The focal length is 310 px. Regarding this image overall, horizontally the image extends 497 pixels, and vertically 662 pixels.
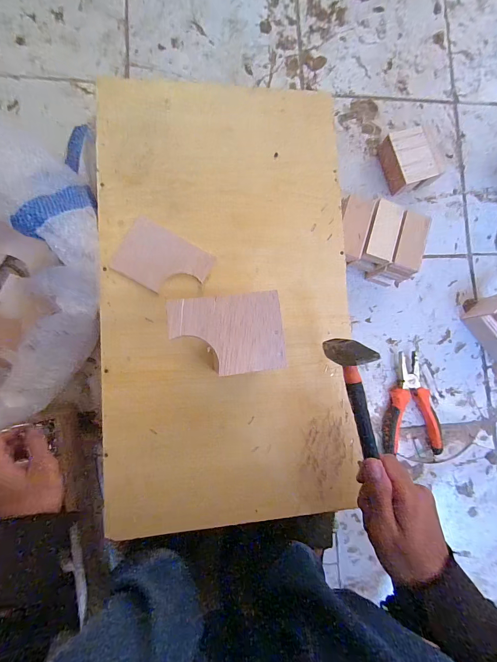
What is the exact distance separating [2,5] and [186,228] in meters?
0.530

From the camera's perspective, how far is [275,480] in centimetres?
35.6

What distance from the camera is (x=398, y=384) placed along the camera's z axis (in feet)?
1.679

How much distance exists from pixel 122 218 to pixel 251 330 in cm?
21.7

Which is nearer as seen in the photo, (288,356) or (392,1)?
(288,356)

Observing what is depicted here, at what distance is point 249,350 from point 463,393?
18.39 inches

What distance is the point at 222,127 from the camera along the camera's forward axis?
1.264 ft

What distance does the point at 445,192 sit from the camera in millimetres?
570

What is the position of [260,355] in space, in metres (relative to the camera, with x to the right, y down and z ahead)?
(0.011, 0.022, 0.274)

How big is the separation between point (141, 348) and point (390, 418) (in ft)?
1.338

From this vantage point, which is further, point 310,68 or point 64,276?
point 310,68

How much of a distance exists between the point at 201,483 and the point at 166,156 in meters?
0.390

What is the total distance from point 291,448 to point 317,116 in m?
0.427

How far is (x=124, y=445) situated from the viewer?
0.342 metres

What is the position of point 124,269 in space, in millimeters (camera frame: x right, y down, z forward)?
(-142, -71, 351)

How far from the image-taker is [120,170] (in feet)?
1.194

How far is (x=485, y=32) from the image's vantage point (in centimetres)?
61.2

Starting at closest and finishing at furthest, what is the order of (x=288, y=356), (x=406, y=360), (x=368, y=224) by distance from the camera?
1. (x=288, y=356)
2. (x=368, y=224)
3. (x=406, y=360)

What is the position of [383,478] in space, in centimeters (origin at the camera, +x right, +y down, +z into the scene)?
(12.3, 13.4, 27.9)

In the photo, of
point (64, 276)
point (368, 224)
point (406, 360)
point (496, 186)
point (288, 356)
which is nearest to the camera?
point (64, 276)

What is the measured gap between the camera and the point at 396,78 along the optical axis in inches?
22.83

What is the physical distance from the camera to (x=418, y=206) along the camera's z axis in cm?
56.5
